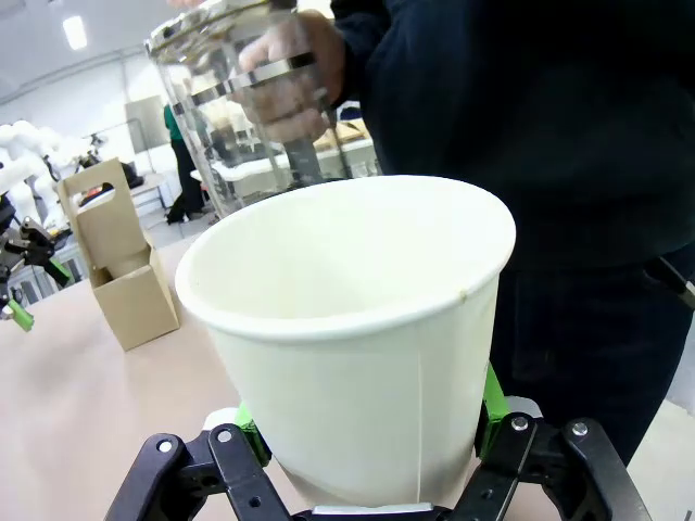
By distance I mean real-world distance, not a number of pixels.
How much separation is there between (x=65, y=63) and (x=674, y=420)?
6.88 meters

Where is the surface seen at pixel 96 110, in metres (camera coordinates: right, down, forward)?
(-3.815, -2.417, 4.813)

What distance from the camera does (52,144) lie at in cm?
167.7

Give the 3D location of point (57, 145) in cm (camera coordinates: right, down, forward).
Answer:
(-160.8, -68.3, 169.6)

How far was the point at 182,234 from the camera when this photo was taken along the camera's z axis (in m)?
4.05

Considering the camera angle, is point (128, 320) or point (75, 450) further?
point (128, 320)

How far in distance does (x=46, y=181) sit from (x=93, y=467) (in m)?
2.72

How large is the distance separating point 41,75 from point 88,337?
19.851 ft

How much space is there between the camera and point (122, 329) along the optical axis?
0.43 meters

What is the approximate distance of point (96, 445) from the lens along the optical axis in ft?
0.94

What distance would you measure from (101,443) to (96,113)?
6314 millimetres

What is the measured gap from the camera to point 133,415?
0.33 meters

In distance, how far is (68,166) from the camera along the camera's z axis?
1709 millimetres

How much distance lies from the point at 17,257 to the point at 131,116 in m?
6.08

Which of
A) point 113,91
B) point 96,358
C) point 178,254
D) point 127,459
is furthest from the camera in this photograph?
point 113,91

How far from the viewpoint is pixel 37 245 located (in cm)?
38.8

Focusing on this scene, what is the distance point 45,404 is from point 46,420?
0.114 ft

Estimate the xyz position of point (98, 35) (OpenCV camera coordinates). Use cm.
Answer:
(-309.2, -290.6, 358.5)

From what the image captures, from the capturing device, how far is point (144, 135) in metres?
5.36

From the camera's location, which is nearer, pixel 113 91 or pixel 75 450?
pixel 75 450

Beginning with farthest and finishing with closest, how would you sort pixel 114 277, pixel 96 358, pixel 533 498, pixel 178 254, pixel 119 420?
pixel 178 254 > pixel 114 277 > pixel 96 358 > pixel 119 420 > pixel 533 498

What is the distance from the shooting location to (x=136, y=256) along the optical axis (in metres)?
0.50

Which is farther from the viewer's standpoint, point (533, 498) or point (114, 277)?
point (114, 277)
